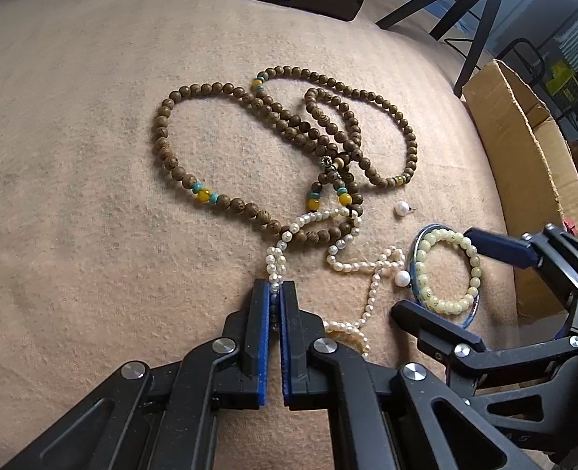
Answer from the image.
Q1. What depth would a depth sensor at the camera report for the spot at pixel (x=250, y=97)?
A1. 14.8 centimeters.

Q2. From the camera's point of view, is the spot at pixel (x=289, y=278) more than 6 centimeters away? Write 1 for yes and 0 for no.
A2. 1

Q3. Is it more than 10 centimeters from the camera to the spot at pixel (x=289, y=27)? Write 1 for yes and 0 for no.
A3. 1

